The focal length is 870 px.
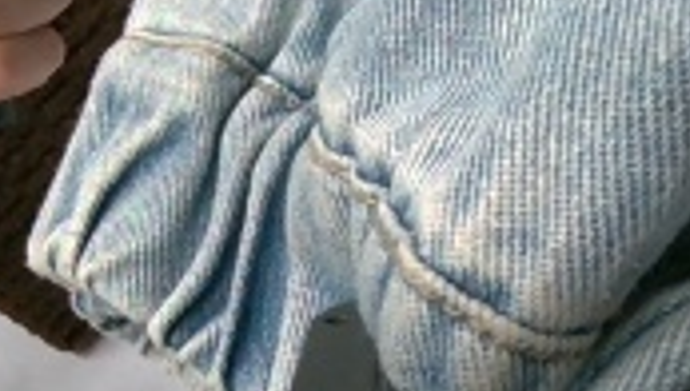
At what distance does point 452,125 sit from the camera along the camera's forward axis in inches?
3.54

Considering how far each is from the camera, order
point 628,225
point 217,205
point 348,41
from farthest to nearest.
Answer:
1. point 217,205
2. point 348,41
3. point 628,225

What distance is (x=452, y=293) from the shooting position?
0.08 meters

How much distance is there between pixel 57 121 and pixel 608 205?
0.33 metres

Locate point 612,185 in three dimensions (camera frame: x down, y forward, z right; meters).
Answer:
(-0.001, 0.076, 0.024)

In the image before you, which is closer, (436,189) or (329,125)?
(436,189)

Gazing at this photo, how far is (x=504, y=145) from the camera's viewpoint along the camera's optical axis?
0.08 m

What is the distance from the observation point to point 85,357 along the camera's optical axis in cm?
40.9

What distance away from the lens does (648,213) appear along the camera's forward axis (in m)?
0.08

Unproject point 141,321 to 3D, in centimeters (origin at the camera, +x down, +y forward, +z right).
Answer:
(2.2, 14.9, -3.4)

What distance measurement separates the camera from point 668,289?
8.4 cm

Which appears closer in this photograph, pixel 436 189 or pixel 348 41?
pixel 436 189

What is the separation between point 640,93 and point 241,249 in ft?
0.25

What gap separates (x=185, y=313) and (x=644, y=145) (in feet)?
0.30

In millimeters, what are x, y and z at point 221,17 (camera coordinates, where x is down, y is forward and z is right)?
(-28, 146, -19)

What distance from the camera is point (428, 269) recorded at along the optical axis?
0.282ft

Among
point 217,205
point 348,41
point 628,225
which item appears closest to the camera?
point 628,225

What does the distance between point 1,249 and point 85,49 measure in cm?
9.0

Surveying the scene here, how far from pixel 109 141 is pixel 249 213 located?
1.33 inches

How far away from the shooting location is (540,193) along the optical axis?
0.258ft

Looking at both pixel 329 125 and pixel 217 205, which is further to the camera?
pixel 217 205

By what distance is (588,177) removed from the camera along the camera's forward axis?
77 millimetres

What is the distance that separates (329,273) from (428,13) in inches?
1.56
